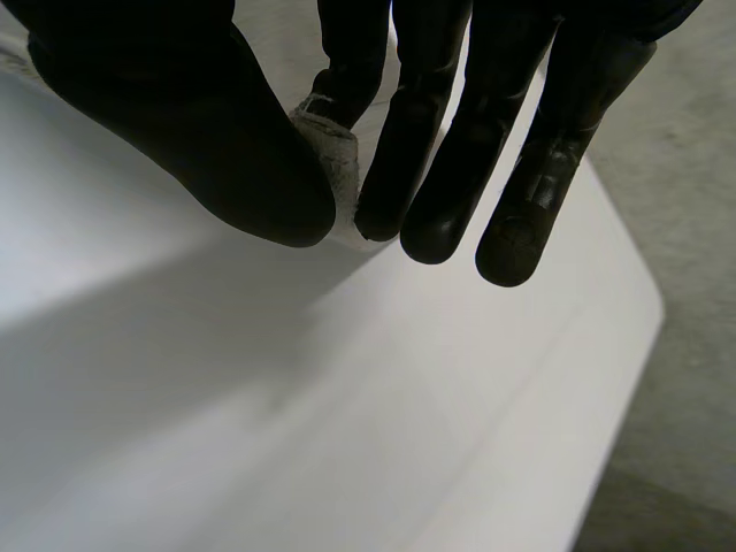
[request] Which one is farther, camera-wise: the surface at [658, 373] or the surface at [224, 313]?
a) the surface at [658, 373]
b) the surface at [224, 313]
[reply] a
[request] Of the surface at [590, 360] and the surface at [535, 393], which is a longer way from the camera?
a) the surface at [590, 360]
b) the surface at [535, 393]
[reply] a
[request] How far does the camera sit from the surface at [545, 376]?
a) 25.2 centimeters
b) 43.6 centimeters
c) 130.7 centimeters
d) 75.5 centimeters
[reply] b
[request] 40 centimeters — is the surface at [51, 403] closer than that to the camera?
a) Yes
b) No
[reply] a
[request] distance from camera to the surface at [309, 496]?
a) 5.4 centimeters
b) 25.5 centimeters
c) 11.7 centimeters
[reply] b
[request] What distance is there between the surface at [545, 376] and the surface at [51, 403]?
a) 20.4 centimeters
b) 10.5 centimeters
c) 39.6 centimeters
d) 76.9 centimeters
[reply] c
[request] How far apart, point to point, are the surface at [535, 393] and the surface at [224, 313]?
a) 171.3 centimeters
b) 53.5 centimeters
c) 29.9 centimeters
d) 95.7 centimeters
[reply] c
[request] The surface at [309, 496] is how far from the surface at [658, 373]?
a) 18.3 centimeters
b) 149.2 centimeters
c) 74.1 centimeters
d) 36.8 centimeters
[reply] c
